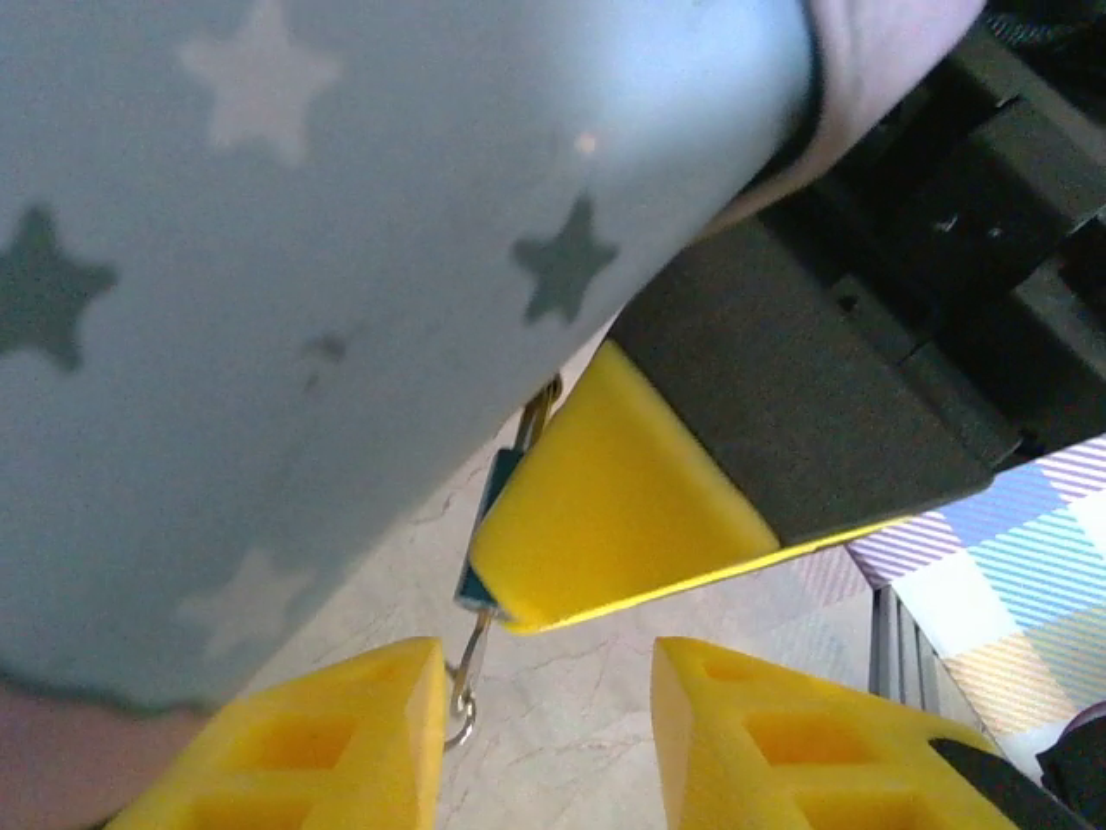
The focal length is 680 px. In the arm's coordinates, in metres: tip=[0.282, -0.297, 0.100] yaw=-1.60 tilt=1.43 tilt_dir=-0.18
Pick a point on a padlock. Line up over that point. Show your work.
Padlock: pixel (500, 474)
Going straight down, the gripper lands: below the image
Gap right in the image ≈ -0.013 m
Gap up in the image ≈ 0.029 m
Image right, in the arm's axes = (cos(yaw), sin(yaw)) = (cos(-1.60), sin(-1.60)) = (-0.029, -1.000)
Image up, in the arm's axes = (-sin(yaw), cos(yaw)) = (1.000, -0.029)
Move = gap right × image right + gap up × image up = -0.013 × (-0.029, -1.000) + 0.029 × (1.000, -0.029) = (0.029, 0.012) m
Goal = tip + move = (0.282, -0.297) + (0.029, 0.012) = (0.311, -0.285) m
Length of the move = √(0.029² + 0.012²) = 0.031 m
Lined up already (within 0.02 m)? 0.031 ≥ 0.02, so no
